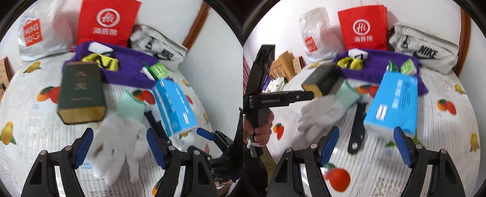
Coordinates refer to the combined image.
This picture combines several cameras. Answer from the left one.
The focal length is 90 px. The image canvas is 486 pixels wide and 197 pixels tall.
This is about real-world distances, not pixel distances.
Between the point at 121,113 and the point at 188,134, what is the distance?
22.7 cm

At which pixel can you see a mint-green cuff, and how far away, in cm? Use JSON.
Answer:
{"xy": [131, 108], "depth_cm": 21.4}

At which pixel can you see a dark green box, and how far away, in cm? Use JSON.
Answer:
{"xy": [82, 94], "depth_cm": 13.3}

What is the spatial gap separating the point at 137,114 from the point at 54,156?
7.21 inches

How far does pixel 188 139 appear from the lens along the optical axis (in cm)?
21.6

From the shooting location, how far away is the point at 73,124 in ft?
0.536

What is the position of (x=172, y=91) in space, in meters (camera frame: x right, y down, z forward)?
(0.140, -0.037, 0.220)

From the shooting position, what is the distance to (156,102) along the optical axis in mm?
263

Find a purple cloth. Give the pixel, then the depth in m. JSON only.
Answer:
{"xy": [130, 68], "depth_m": 0.317}

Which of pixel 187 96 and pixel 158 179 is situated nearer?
pixel 158 179

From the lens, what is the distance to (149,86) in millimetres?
274

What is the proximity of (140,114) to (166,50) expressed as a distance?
375 millimetres

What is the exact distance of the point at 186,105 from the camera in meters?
0.204

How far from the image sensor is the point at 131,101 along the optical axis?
0.215 meters

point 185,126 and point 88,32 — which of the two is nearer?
point 185,126

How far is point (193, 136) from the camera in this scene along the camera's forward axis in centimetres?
22.9

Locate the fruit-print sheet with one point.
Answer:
[30, 109]

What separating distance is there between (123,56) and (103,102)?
304mm

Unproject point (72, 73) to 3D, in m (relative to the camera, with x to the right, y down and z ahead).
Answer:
(-0.088, -0.059, 0.151)

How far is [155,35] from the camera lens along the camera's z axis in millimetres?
314

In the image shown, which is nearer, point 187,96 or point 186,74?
point 187,96
